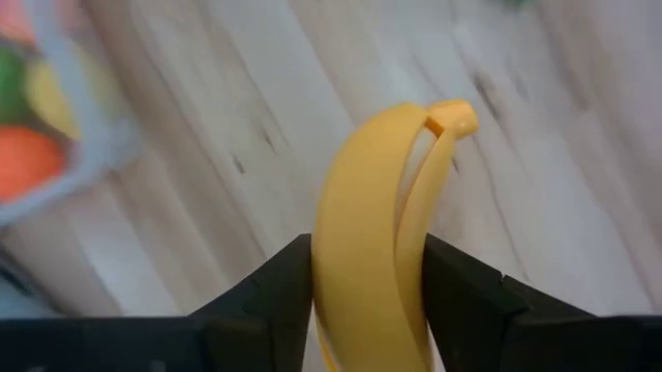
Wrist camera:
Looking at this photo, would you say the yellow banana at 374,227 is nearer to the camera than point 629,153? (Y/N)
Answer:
Y
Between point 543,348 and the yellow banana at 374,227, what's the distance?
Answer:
4.0 cm
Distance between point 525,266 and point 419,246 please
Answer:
16.6 cm
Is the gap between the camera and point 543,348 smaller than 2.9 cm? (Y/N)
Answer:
N
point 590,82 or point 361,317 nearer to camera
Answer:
Point 361,317
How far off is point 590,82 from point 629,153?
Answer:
5.0 cm
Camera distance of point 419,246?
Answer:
8.9 cm
